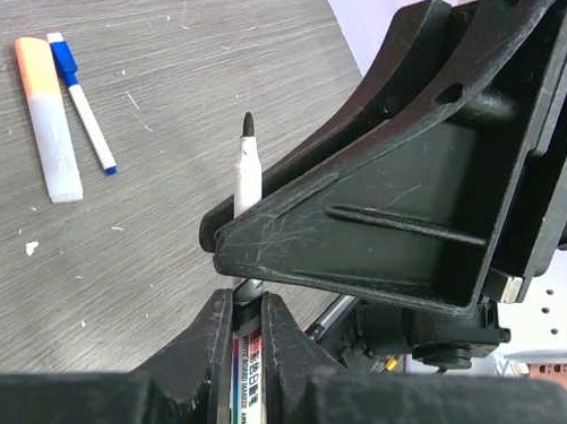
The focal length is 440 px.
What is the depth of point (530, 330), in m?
0.38
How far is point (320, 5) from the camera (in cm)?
59.6
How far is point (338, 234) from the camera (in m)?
0.13
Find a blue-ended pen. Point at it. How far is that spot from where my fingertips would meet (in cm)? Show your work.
Where the fingertips would meet: pixel (242, 301), depth ≈ 14.9 cm
Blue-ended pen: pixel (66, 65), depth ≈ 32.5 cm
Ahead = object depth − fingertip depth = 32.5 − 14.9 = 17.6 cm
Right of the fingertips ≈ -13.3 cm
Down from the fingertips ≈ -15.5 cm
Total distance = √(ahead² + right² + down²) = √(17.6² + (-13.3)² + (-15.5)²) = 27.0 cm
